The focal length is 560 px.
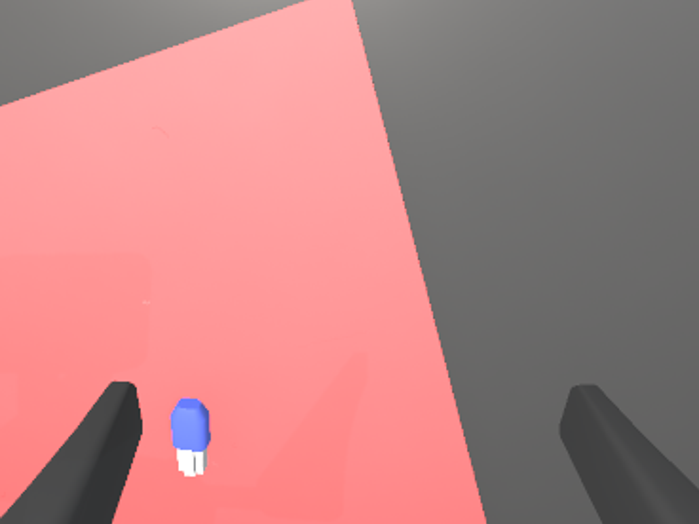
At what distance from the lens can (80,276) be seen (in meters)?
0.229

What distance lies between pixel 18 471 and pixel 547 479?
0.846 feet

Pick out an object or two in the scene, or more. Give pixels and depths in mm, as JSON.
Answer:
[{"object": "plug", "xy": [190, 435], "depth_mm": 243}]

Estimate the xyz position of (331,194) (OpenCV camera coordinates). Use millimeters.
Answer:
(-7, -24, 203)

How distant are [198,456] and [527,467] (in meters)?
0.144

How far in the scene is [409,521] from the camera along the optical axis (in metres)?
0.265

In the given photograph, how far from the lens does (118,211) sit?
21.5 centimetres

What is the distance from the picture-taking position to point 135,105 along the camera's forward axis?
0.197 m

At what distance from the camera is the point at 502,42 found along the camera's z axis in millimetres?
179

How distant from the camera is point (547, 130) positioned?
18.8 centimetres

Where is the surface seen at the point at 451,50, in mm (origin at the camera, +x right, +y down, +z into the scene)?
(32, -67, 181)

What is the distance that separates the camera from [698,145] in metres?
0.186

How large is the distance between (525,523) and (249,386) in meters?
0.138

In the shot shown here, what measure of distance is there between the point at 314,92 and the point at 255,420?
0.476ft

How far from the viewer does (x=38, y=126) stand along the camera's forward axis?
204mm
